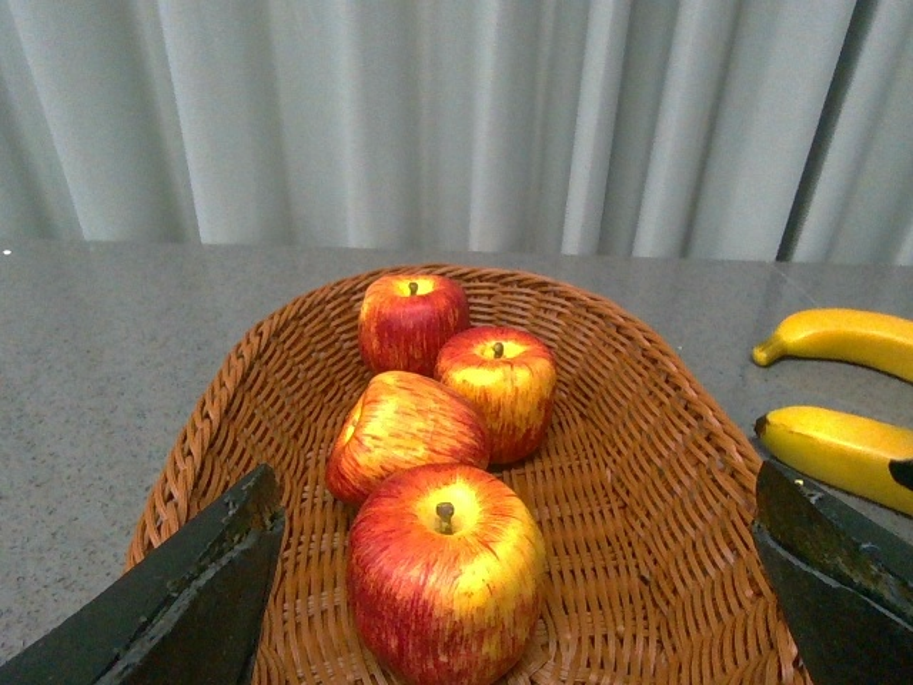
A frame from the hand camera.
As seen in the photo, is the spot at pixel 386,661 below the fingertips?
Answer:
Yes.
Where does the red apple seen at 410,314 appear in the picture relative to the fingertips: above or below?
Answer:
Above.
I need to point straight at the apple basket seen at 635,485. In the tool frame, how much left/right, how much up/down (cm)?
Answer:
8.1 centimetres right; 13.1 centimetres down.
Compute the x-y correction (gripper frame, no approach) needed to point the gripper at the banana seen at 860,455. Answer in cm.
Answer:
20.8 centimetres right; 13.1 centimetres down.
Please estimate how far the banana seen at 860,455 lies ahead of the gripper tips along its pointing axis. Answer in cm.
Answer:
Around 15.6 centimetres.
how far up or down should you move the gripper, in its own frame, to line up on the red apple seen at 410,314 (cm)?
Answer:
7.5 centimetres down.
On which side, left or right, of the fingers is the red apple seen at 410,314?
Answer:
Left.
